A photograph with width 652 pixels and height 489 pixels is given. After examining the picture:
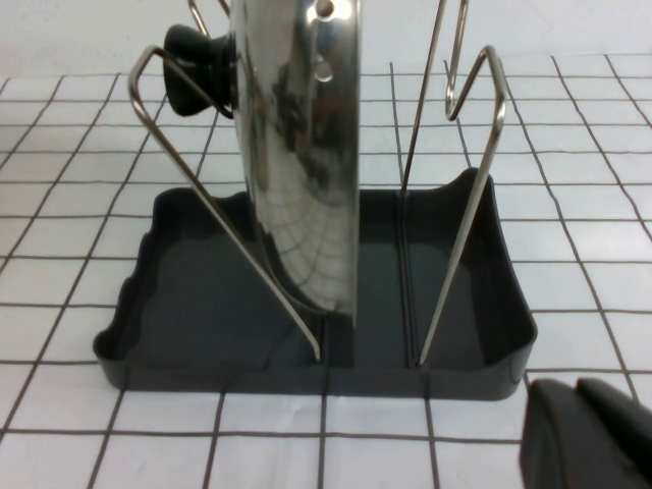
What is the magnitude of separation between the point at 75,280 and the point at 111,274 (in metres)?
0.020

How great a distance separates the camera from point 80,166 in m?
0.467

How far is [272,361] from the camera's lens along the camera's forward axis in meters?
0.328

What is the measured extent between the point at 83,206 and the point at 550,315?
0.312 m

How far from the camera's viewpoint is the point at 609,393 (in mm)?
107

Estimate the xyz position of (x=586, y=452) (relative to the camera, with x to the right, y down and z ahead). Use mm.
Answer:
(38, 28, 89)

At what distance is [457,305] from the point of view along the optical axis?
1.162 feet

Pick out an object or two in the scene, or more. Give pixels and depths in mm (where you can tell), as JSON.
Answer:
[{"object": "dark grey rack", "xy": [204, 317], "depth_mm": 349}, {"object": "shiny steel pot lid", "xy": [300, 152]}]

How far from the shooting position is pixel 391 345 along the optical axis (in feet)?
1.098

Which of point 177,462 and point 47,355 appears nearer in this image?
point 177,462

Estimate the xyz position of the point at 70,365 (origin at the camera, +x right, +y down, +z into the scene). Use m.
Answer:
(-0.132, 0.056, 0.325)

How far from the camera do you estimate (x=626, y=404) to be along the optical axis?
0.103 m

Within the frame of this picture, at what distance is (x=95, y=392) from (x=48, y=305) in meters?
0.074

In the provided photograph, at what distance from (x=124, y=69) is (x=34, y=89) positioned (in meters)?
0.081

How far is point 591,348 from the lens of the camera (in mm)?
339

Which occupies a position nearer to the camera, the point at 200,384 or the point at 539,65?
the point at 200,384

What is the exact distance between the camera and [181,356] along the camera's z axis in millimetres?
330
